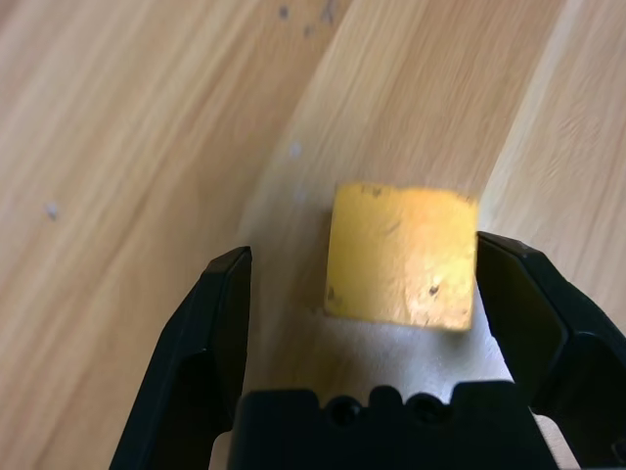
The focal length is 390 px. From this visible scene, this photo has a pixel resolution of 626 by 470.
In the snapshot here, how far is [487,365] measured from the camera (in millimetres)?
135

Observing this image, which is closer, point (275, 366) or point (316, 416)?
point (316, 416)

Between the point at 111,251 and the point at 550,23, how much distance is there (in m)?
0.199

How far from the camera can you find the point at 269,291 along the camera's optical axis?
0.474 ft

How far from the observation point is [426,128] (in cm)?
15.2

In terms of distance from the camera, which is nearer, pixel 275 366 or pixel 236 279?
pixel 236 279

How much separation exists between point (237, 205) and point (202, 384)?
83 mm

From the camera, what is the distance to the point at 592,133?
0.148m

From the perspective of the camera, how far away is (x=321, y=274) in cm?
14.4

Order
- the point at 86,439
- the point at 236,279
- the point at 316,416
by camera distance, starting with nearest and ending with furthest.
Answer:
the point at 316,416 → the point at 236,279 → the point at 86,439

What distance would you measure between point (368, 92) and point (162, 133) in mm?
86

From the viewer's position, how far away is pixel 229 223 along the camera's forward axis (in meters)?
0.150

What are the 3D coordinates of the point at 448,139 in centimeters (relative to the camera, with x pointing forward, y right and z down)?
(15.1, 5.3, -3.8)

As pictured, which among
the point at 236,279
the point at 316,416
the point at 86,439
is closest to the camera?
the point at 316,416

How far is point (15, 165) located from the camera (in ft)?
0.522

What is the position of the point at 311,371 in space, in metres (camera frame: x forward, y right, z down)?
(0.139, -0.001, 0.048)

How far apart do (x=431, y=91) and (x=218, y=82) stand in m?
0.088

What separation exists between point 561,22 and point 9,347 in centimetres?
25.5

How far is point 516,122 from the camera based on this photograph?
0.151 m

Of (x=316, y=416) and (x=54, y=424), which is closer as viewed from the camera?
(x=316, y=416)

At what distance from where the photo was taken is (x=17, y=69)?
167mm

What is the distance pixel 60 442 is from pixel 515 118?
0.693ft

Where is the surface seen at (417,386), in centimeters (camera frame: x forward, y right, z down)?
(13.6, 3.6, 5.3)
